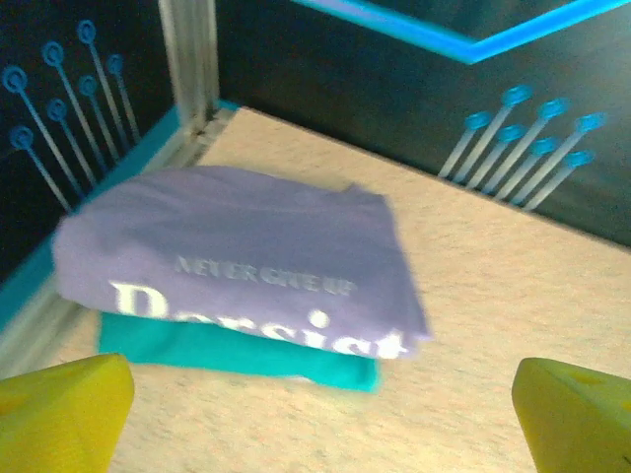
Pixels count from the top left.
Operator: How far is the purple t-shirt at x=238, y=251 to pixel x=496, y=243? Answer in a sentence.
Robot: I get 298 millimetres.
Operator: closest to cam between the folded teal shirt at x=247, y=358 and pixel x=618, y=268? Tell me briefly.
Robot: Closer: the folded teal shirt at x=247, y=358
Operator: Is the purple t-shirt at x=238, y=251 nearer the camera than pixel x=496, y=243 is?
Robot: yes
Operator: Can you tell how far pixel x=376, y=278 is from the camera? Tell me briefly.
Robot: Approximately 274 millimetres.
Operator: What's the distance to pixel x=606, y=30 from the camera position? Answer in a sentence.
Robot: It's roughly 304 millimetres from the lens.
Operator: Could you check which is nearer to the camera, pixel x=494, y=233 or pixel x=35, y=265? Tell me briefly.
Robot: Pixel x=35, y=265, it seems.
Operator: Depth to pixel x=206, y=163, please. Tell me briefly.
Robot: Around 415 millimetres.
